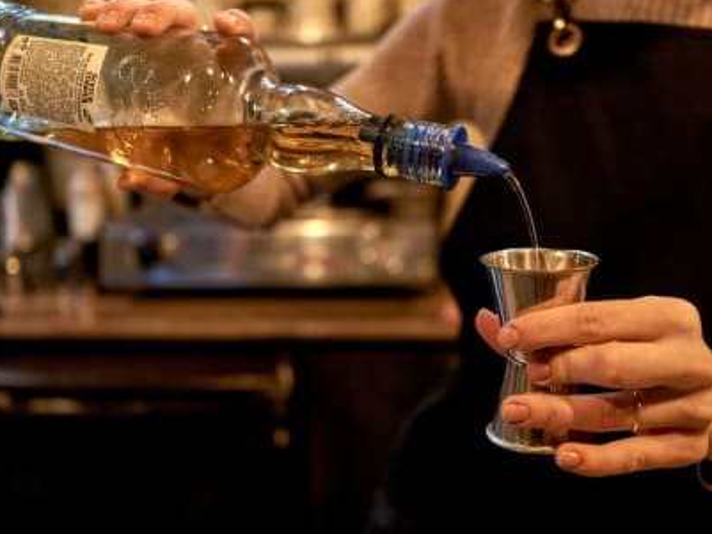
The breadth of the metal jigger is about 1.7 inches.
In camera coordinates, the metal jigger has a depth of 27.2 inches.
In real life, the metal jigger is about 4.2 inches long.
